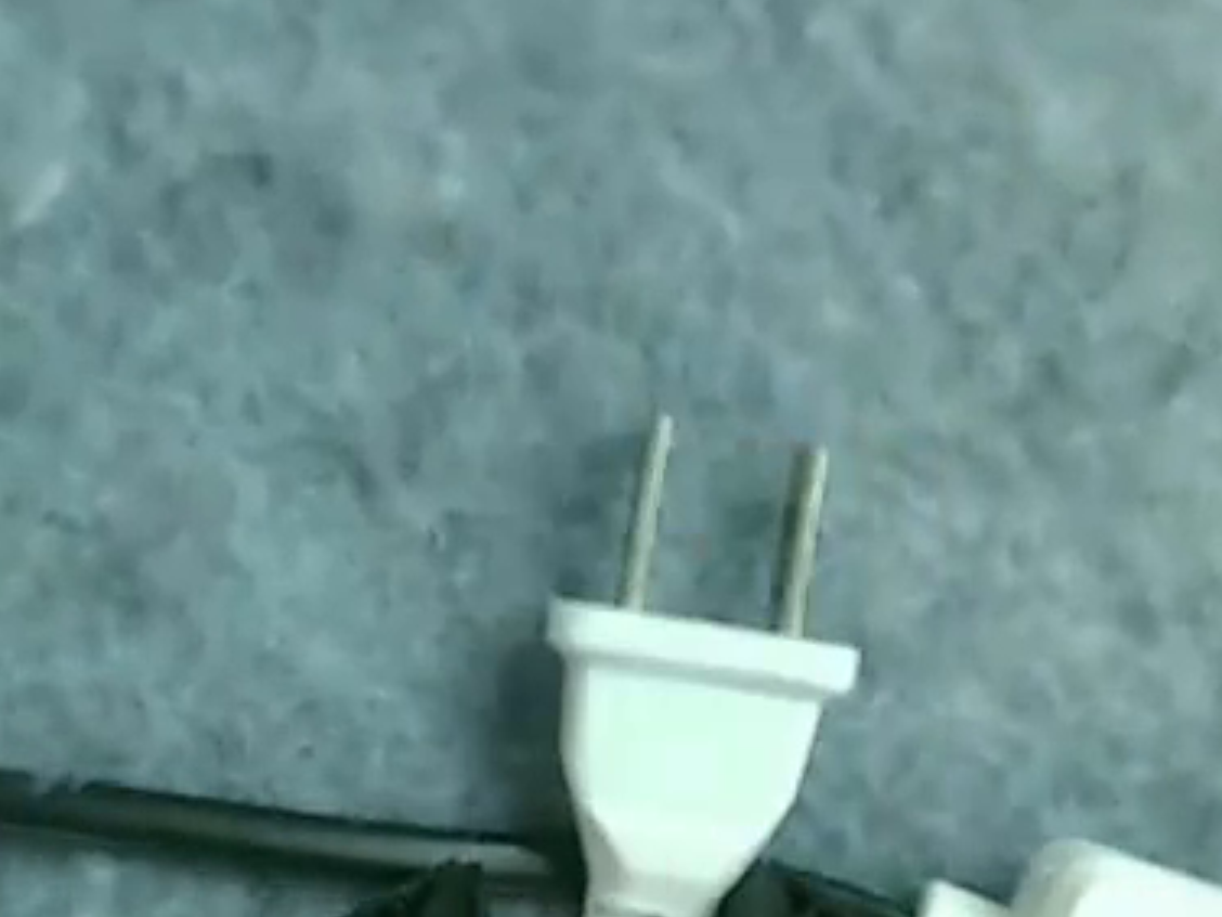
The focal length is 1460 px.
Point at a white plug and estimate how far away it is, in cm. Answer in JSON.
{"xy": [687, 717], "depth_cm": 10.7}
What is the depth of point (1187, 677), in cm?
12.5
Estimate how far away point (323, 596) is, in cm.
11.8
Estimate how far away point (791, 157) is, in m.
0.119
